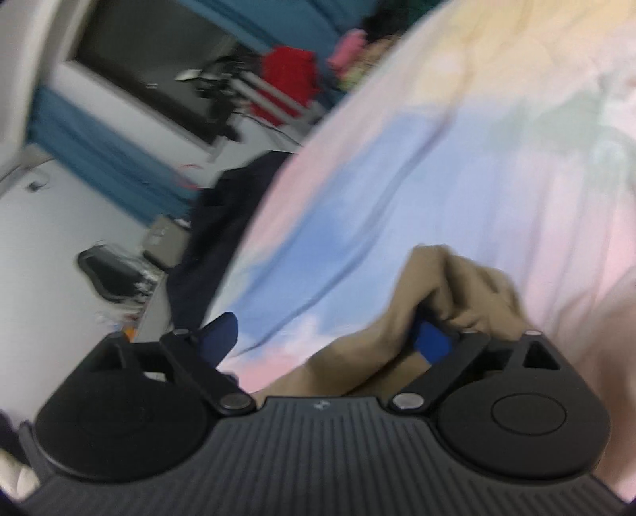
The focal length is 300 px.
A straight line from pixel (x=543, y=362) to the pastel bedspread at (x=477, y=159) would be 8 inches long.
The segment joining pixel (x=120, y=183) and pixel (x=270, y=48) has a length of 54 inches.
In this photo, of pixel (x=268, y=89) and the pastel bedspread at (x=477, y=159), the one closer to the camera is the pastel bedspread at (x=477, y=159).
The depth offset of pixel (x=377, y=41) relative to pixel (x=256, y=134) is -25 inches.
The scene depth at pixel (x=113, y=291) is 54 inches.
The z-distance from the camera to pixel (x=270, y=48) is 48 inches.
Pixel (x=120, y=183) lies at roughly 66 inches from the camera.
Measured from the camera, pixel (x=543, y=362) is 3 inches away.
